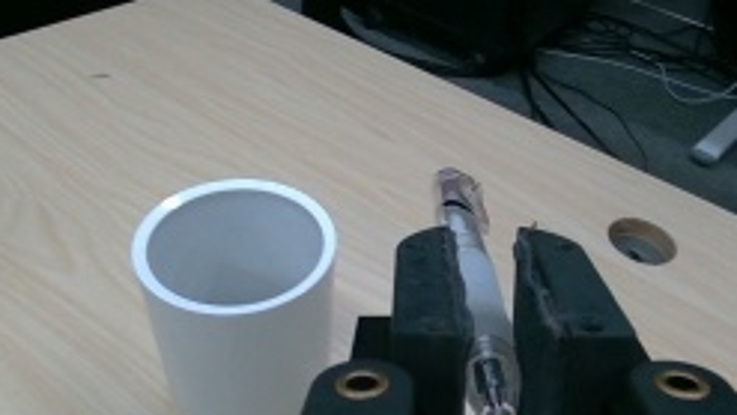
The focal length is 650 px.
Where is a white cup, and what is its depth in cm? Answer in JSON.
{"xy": [234, 240], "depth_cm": 32.9}
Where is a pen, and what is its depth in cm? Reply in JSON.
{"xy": [490, 362], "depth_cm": 8.7}
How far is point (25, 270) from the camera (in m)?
0.378
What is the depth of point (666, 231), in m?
0.480
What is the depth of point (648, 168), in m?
1.725
